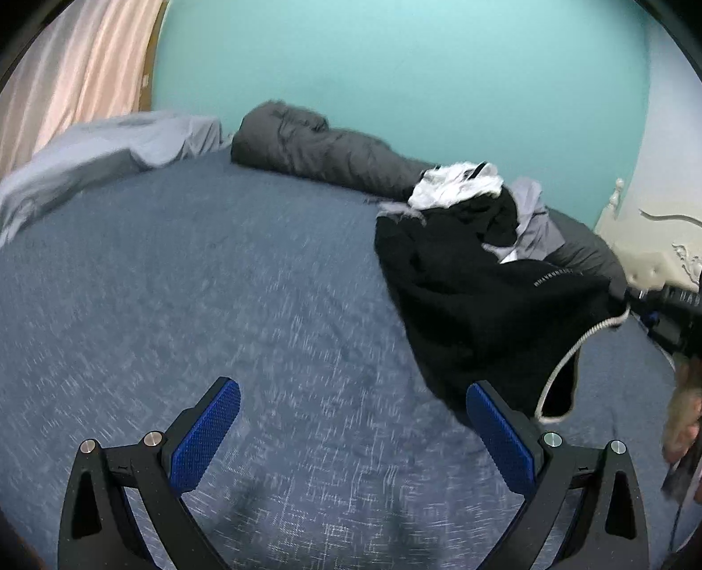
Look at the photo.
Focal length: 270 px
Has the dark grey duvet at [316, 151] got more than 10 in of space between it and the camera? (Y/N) Y
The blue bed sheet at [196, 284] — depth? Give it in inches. 13.0 in
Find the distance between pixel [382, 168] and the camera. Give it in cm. 83.5 cm
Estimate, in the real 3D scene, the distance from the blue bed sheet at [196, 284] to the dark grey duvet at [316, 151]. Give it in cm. 66.0 cm
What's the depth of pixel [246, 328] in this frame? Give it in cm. 30.1 cm
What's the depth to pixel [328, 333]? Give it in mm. 332 mm
